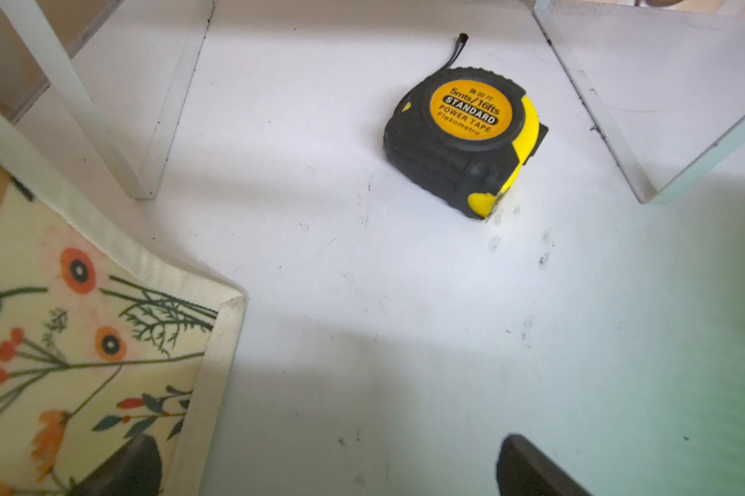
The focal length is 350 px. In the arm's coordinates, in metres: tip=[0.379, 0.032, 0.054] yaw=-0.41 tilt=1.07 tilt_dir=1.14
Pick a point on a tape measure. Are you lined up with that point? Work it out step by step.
Tape measure: at (464, 133)
Where the gripper would land, going straight down: (323, 472)
Error right in the image ≈ 0.069 m
Error up in the image ≈ 0.132 m
Image right, in the arm's axes = (cos(yaw), sin(yaw)) = (cos(-0.41), sin(-0.41)) = (0.917, -0.399)
Image up, in the arm's axes = (-sin(yaw), cos(yaw)) = (0.399, 0.917)
Move = error right * image right + error up * image up = 0.069 * (0.917, -0.399) + 0.132 * (0.399, 0.917) = (0.116, 0.094) m
Goal = tip + move = (0.379, 0.032) + (0.116, 0.094) = (0.495, 0.126) m
Distance to move = sqrt(0.116^2 + 0.094^2) = 0.149 m
Lined up (within 0.02 m)? 0.149 >= 0.02, so no
